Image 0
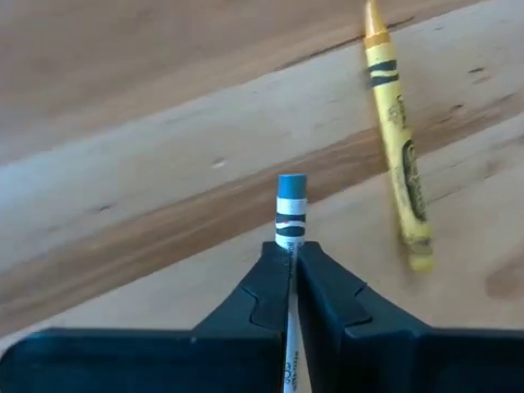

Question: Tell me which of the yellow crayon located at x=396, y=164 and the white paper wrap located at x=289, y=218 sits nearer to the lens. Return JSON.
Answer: {"estimate": "white paper wrap"}

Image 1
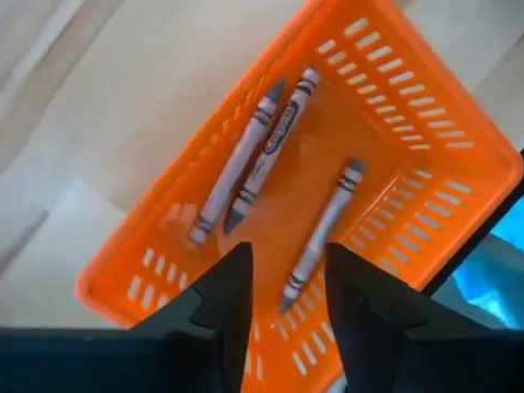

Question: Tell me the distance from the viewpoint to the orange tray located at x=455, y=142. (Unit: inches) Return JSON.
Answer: {"estimate_in": 6}

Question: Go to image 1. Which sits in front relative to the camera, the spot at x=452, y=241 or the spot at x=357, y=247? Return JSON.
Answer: {"estimate": "spot at x=452, y=241"}

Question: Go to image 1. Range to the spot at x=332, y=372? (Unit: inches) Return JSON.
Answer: {"estimate_in": 6}

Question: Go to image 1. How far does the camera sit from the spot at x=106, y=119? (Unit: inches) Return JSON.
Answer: {"estimate_in": 7}

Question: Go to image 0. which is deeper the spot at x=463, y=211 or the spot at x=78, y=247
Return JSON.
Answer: {"estimate": "spot at x=463, y=211"}

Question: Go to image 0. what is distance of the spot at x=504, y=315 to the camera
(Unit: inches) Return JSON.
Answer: {"estimate_in": 6}

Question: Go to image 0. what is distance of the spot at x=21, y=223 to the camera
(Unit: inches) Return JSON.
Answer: {"estimate_in": 4}

